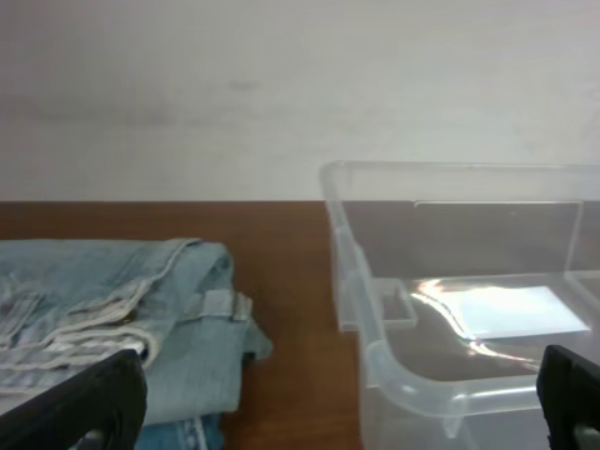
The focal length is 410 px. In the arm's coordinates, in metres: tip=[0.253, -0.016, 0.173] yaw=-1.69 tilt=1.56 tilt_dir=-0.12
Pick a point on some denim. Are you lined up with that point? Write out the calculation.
Denim: at (56, 301)
Spot straight below the gripper: below the picture
Offset right in the picture ≈ -0.174 m
Offset up in the picture ≈ 0.133 m
Picture right, in the arm's axes = (cos(yaw), sin(yaw)) = (cos(-1.69), sin(-1.69)) = (-0.119, -0.993)
Picture up, in the arm's axes = (-sin(yaw), cos(yaw)) = (0.993, -0.119)
Move = offset right × picture right + offset up × picture up = -0.174 × (-0.119, -0.993) + 0.133 × (0.993, -0.119) = (0.153, 0.157) m
Goal = tip + move = (0.253, -0.016) + (0.153, 0.157) = (0.406, 0.141) m
Distance to move = √(0.153² + 0.157²) = 0.219 m
Lined up (within 0.02 m)? 0.219 ≥ 0.02, so no
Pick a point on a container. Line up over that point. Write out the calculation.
Container: at (500, 260)
Spot straight below the gripper: below the picture
Offset right in the picture ≈ 0.187 m
Offset up in the picture ≈ 0.322 m
Picture right, in the arm's axes = (cos(yaw), sin(yaw)) = (cos(-1.69), sin(-1.69)) = (-0.119, -0.993)
Picture up, in the arm's axes = (-sin(yaw), cos(yaw)) = (0.993, -0.119)
Move = offset right × picture right + offset up × picture up = 0.187 × (-0.119, -0.993) + 0.322 × (0.993, -0.119) = (0.297, -0.224) m
Goal = tip + move = (0.253, -0.016) + (0.297, -0.224) = (0.550, -0.240) m
Distance to move = √(0.297² + (-0.224)²) = 0.372 m
Already lined up (within 0.02 m)? 0.372 ≥ 0.02, so no
